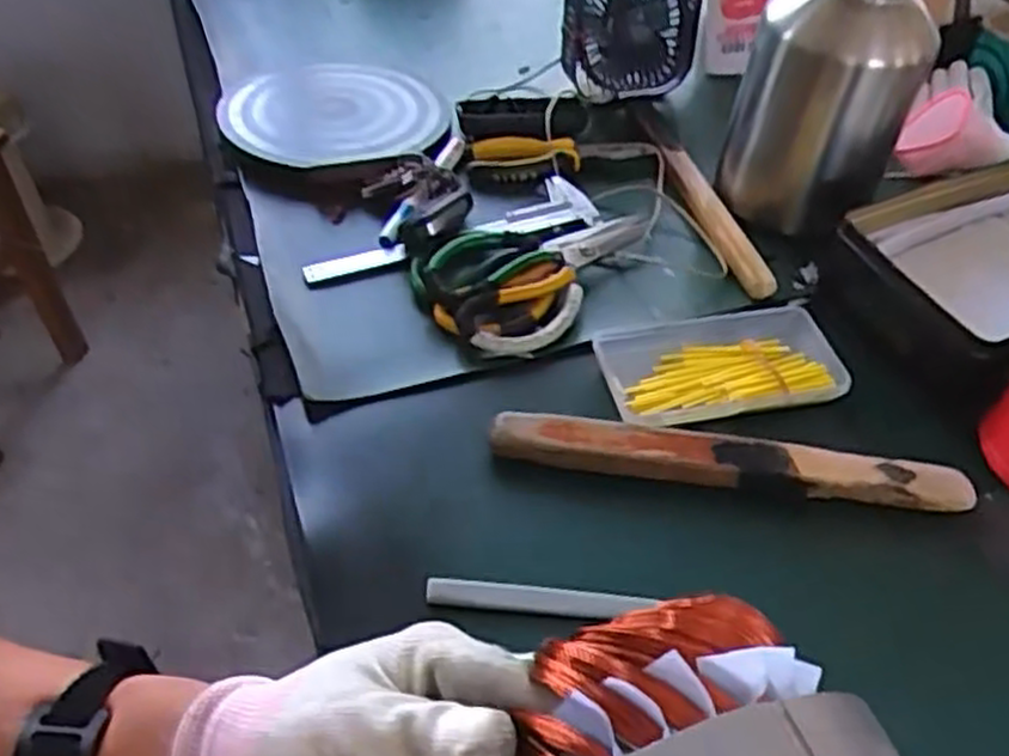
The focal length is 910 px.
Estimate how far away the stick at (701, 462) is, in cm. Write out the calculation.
Endpoints: (487, 431), (974, 490)
True span ≈ 28.7 cm
Apparent span = sqrt((974 - 487)^2 + (490 - 431)^2) = 491 px
Distance = focal length * true span / apparent span = 910 * 28.7 / 491 = 53.2 cm
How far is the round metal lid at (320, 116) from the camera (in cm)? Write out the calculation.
Endpoints: (220, 130), (446, 101)
True span ≈ 19.6 cm
Apparent span = sqrt((446 - 220)^2 + (130 - 101)^2) = 228 px
Distance = focal length * true span / apparent span = 910 * 19.6 / 228 = 78.2 cm
